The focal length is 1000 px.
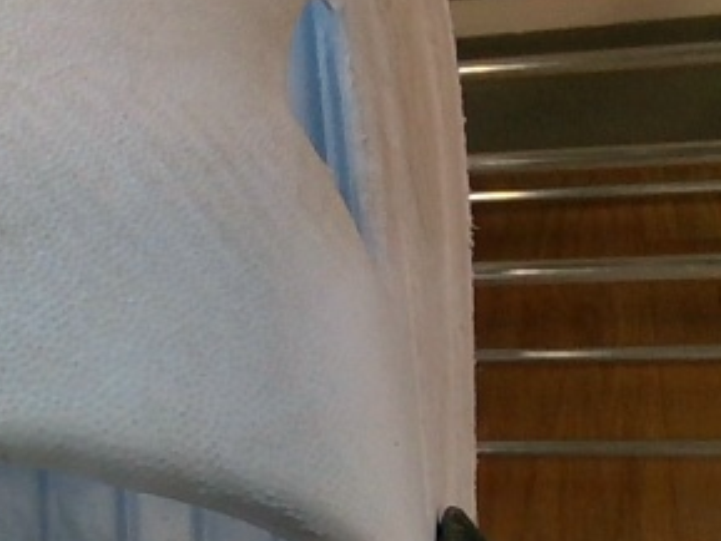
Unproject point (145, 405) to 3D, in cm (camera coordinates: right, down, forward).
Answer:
(-1.3, 0.8, 6.1)

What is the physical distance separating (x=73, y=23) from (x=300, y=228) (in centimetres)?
2.1

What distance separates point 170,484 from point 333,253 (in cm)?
2.2

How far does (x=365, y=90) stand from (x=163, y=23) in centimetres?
2.2

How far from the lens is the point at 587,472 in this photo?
586 mm

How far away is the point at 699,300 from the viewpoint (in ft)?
2.086

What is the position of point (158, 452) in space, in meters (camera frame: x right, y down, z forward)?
(-0.012, 0.011, 0.061)

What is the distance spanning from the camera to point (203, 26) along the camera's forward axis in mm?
73

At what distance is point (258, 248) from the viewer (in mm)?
69

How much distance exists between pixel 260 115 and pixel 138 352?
2.1 cm

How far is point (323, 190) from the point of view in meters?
0.077

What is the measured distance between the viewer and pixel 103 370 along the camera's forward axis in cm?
6.1

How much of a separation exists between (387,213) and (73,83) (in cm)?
3.0

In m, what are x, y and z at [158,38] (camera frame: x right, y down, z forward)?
(-0.014, -0.016, 0.070)

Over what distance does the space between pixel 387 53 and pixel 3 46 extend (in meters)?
0.039

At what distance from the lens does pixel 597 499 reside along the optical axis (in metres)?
0.576

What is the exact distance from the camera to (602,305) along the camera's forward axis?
0.643m

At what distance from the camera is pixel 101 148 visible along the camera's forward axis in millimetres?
65
